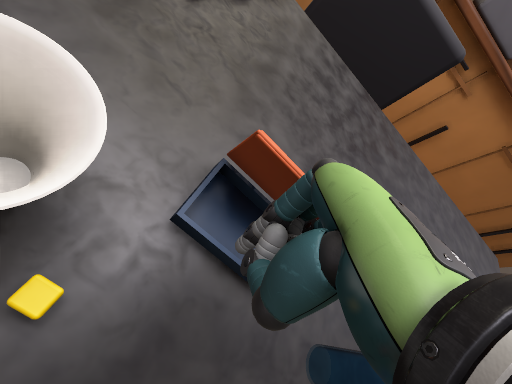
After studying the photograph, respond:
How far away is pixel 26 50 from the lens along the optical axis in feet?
0.478

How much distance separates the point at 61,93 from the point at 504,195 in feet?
8.260

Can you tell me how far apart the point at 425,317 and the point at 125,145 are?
26.9cm

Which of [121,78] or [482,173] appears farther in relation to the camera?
[482,173]

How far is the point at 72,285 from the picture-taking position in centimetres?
19.2

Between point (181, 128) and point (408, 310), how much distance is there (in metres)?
0.286

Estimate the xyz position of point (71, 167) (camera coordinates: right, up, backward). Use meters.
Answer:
(-0.100, 0.013, -0.135)

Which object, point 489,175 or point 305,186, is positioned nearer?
point 305,186

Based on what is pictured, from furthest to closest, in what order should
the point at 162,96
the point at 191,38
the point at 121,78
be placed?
the point at 191,38 → the point at 162,96 → the point at 121,78

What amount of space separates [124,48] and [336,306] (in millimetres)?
422

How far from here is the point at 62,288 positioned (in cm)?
17.4

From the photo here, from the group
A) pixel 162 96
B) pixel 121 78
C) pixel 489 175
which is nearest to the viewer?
pixel 121 78

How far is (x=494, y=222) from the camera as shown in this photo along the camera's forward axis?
6.459 ft

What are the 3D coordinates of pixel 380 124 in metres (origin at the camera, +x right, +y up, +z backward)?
(0.329, 0.178, -0.659)

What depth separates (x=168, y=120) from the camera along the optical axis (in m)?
0.290

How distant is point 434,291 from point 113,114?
0.951 feet

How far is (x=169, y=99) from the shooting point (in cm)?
30.1

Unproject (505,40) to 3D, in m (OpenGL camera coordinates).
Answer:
(1.250, 0.759, -1.250)

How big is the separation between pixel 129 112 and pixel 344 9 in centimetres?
74.7

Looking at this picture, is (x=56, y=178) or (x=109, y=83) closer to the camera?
(x=56, y=178)

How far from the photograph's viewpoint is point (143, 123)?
0.889 feet

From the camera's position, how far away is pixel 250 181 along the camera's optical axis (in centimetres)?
33.2

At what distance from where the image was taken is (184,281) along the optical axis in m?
0.241
